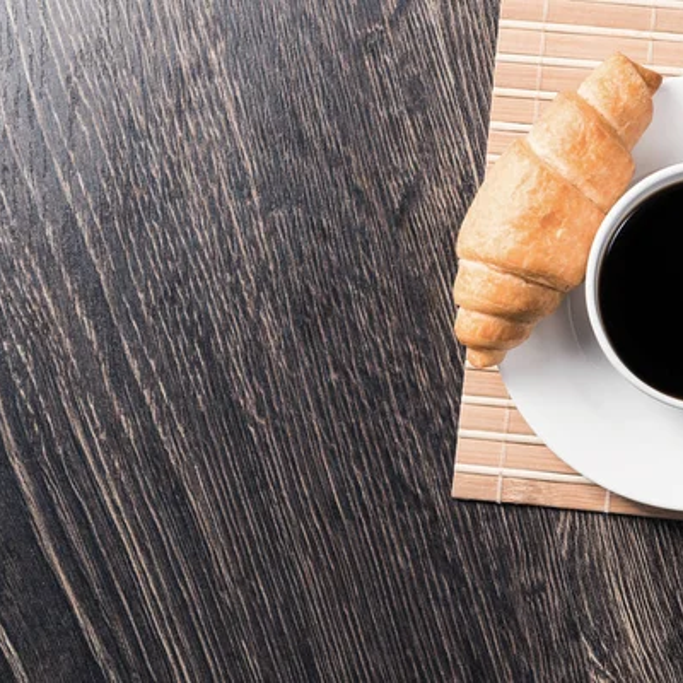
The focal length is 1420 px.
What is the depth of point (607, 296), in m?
0.48
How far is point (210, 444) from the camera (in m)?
0.57
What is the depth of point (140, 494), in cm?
57.4
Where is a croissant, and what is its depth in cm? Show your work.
Position in the image: (547, 209)
Opposite edges: (468, 359), (632, 62)
Apparent span = sqrt((632 - 468)^2 + (359 - 62)^2) = 339 px
True span: about 11.5 cm
Distance from the camera = focal length * true span / apparent span = 1420 * 11.5 / 339 = 48.2 cm
